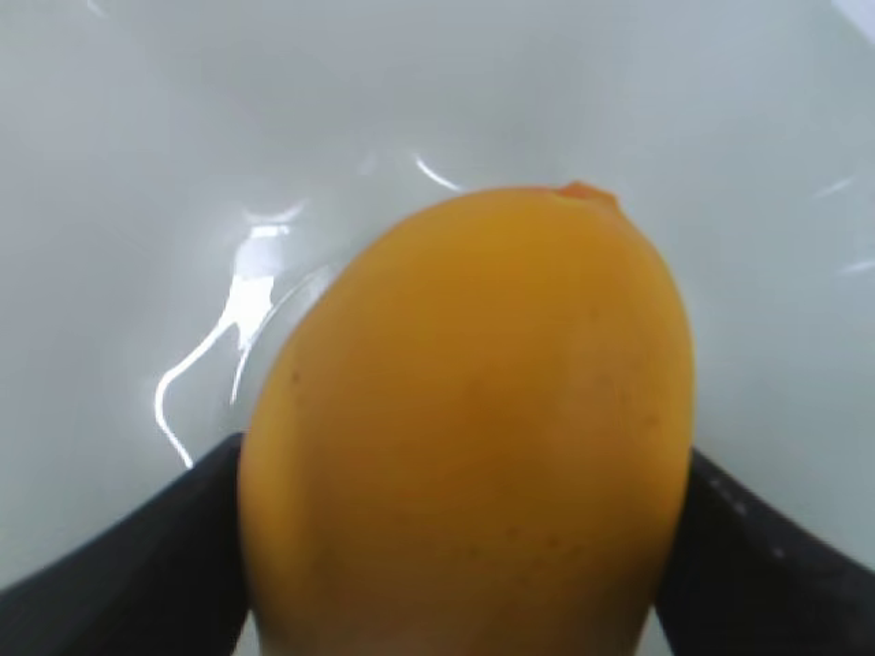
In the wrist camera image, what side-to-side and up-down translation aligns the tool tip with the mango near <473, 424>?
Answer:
0.002 m to the right / 0.034 m up.
